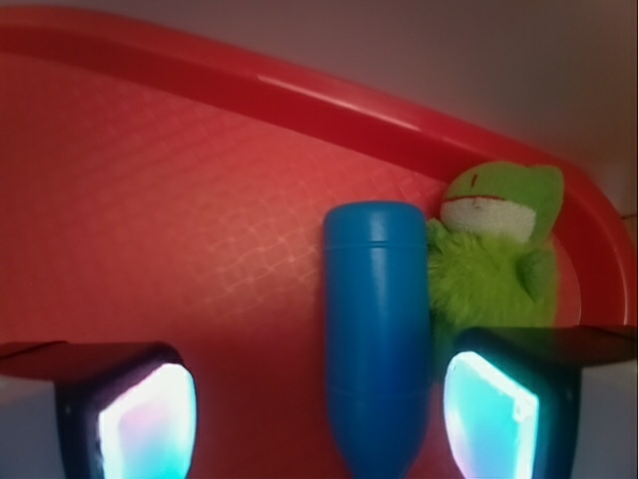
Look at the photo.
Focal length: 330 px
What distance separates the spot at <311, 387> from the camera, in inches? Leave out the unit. 4.8
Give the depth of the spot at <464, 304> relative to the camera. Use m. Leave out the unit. 0.101
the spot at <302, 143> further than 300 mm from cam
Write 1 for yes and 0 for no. 0
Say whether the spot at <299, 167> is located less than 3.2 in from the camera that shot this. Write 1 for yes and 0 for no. 0
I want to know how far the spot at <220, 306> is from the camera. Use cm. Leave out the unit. 12.3
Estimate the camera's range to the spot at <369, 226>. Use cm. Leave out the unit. 10.2
